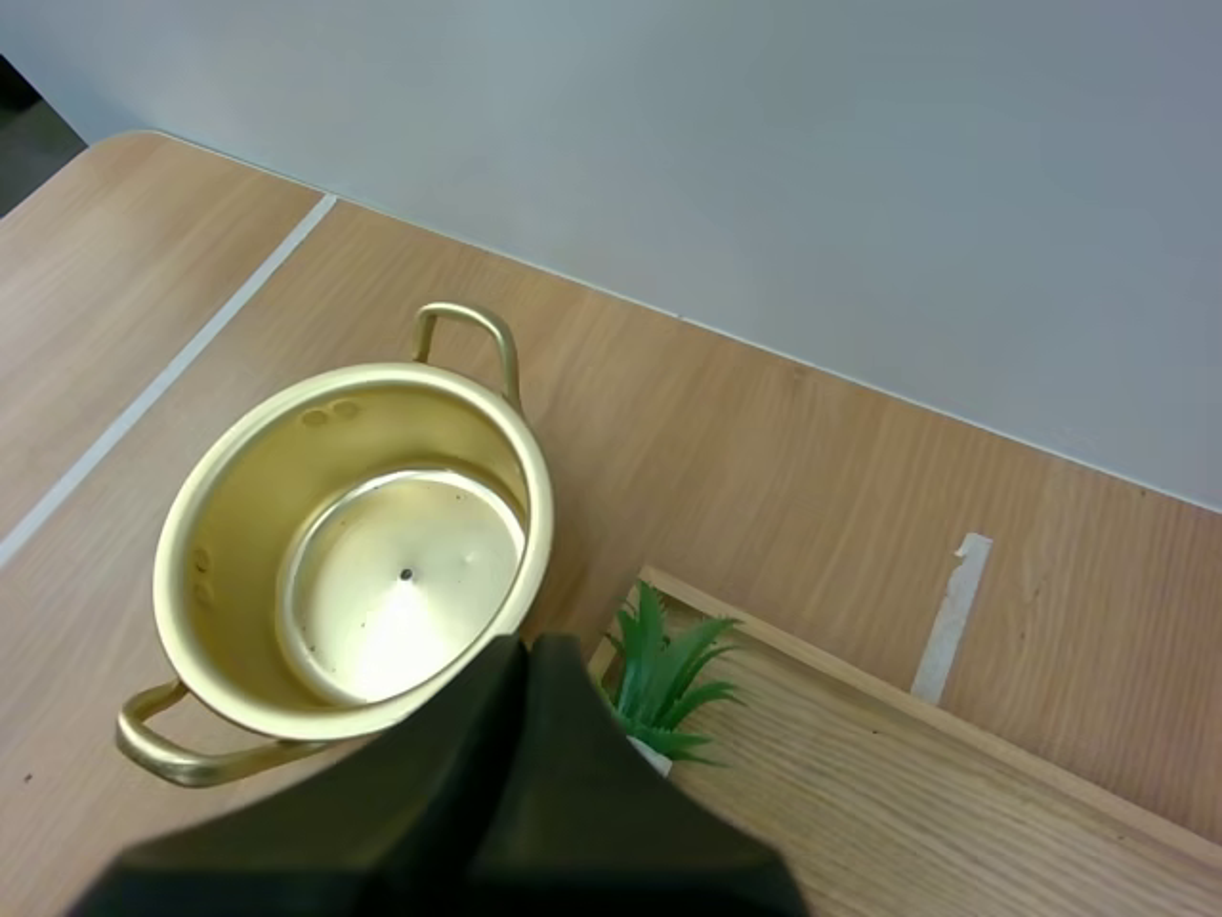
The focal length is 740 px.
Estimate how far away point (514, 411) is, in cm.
32.1
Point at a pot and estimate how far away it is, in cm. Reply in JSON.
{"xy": [342, 566], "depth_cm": 36.6}
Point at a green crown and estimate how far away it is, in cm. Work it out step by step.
Position in the image: (665, 673)
Opposite edges: (620, 661), (731, 690)
Size in the image = sqrt((731 - 620)^2 + (690 - 661)^2) = 115 px
Physical size ≈ 4.3 cm
Distance = focal length * physical size / size in the image = 740 * 4.3 / 115 = 27.7 cm
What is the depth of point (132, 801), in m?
0.325
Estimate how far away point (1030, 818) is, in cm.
28.3
